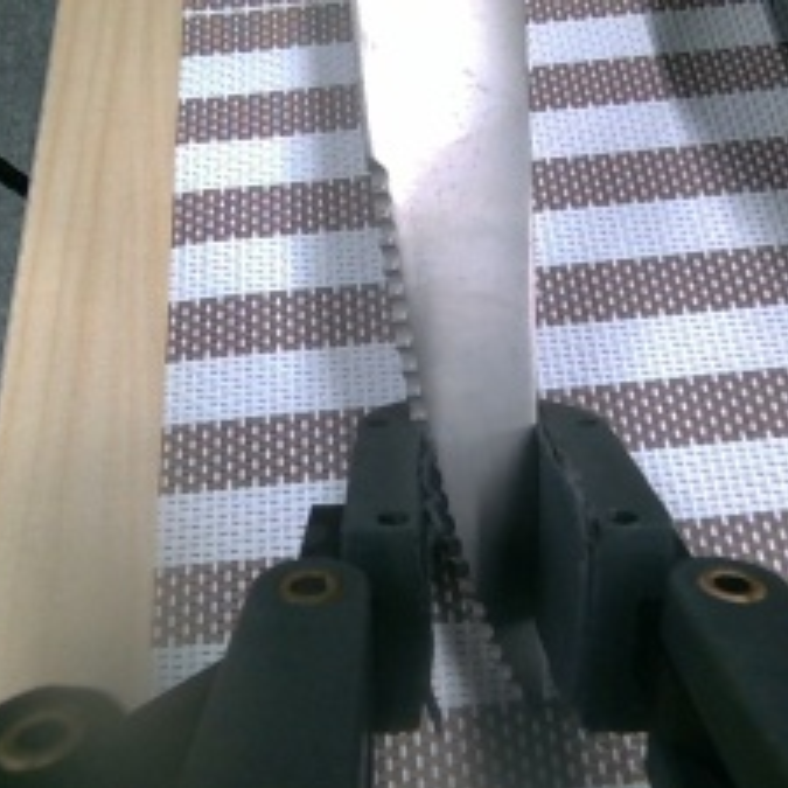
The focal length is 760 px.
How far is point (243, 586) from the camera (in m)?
0.110
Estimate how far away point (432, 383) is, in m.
0.091
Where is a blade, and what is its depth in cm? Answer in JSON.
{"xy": [443, 47], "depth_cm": 8.9}
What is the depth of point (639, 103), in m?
0.140
